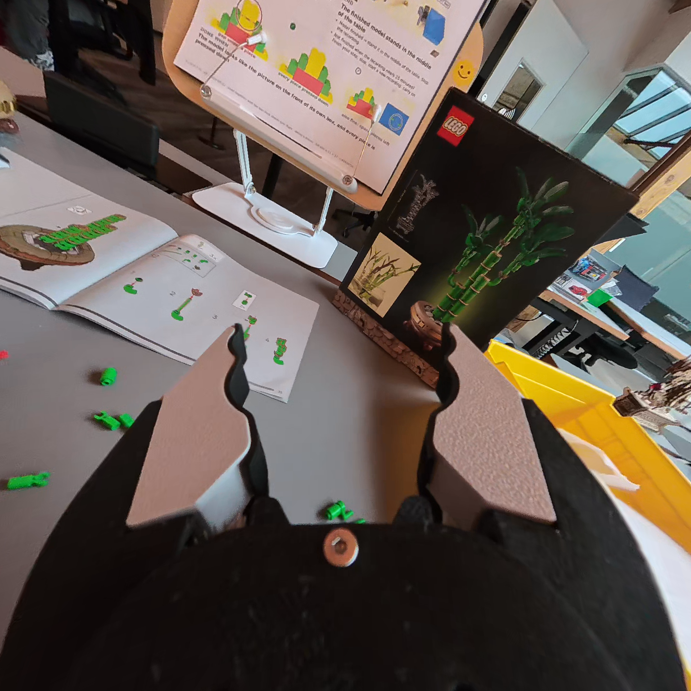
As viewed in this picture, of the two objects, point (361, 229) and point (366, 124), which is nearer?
point (366, 124)

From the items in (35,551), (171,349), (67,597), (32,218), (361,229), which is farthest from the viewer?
(361,229)

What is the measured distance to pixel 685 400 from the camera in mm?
567

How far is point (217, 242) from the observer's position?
0.388m

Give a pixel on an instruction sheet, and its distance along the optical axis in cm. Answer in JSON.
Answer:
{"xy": [317, 75], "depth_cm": 34.6}

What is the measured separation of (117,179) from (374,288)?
0.367 meters

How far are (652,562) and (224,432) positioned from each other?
13.14 inches

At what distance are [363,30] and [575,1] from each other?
4.566 metres

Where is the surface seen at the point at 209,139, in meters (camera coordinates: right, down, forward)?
(-1.324, -2.002, 2.817)

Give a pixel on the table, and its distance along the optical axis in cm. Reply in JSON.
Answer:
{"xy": [336, 430], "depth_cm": 26.7}

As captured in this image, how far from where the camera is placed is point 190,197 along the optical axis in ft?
1.455

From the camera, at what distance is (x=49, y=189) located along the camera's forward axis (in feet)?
1.015

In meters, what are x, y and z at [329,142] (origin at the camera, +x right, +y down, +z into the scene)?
(-0.020, -0.254, 0.363)

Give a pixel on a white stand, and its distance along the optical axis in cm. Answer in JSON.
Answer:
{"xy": [269, 224], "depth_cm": 48.1}

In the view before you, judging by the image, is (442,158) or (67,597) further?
(442,158)

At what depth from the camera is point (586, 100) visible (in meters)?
3.313

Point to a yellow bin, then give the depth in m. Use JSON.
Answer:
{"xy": [583, 422], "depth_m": 0.387}

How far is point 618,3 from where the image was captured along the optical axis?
2.861 meters

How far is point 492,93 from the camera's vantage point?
3.164 m

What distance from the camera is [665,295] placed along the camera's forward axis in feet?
12.685

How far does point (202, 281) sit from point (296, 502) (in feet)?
0.801
